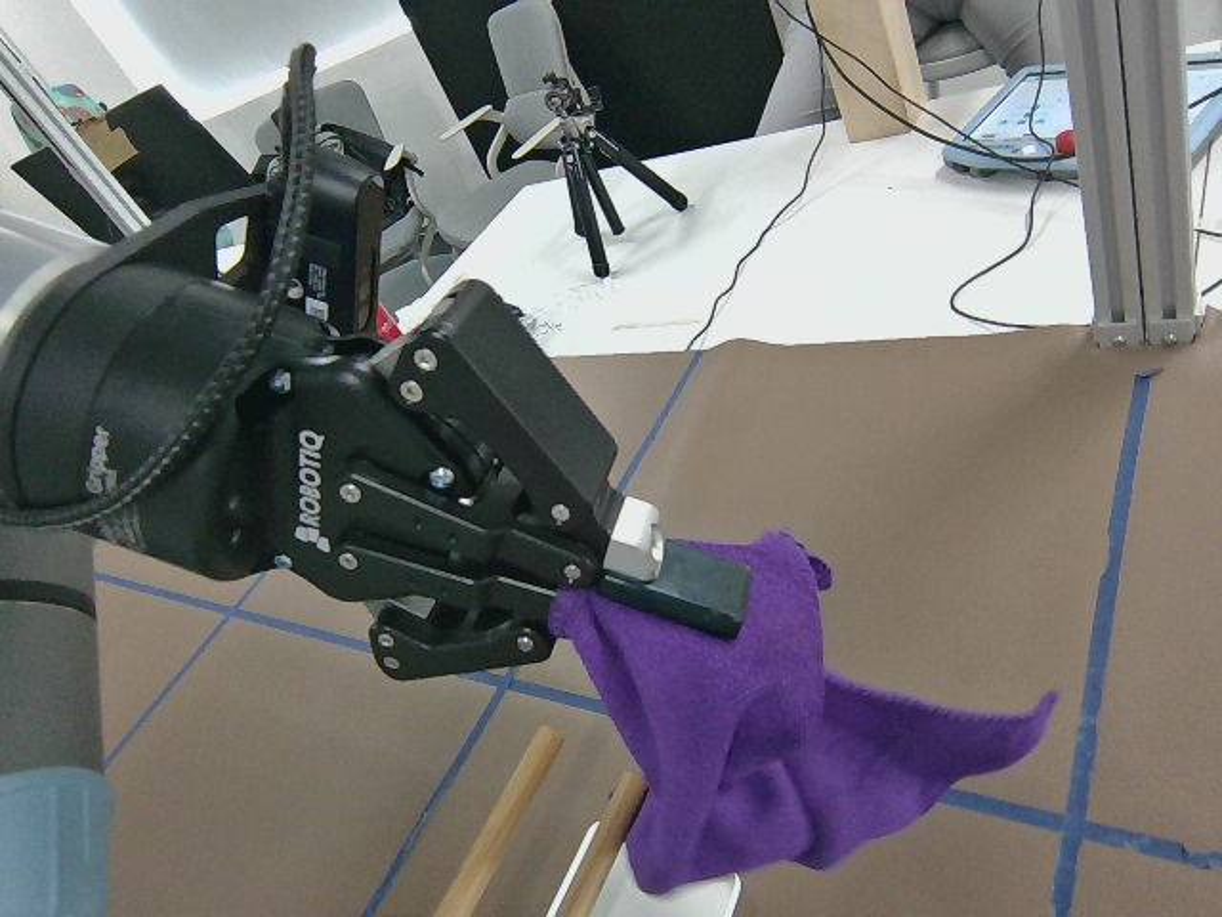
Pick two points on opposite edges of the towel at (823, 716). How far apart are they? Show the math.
True span: about 8.6 cm
Edges: (764, 535), (865, 845)
Span in the image = sqrt((865 - 764)^2 + (845 - 535)^2) = 326 px
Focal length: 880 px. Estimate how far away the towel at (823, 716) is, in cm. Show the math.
Depth = focal length * true span / span in the image = 880 * 8.6 / 326 = 23.2 cm
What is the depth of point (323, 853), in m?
0.65
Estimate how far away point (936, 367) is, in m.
0.74
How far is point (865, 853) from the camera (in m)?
0.48
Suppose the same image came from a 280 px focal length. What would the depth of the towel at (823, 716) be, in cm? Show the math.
Depth = focal length * true span / span in the image = 280 * 8.6 / 326 = 7.4 cm
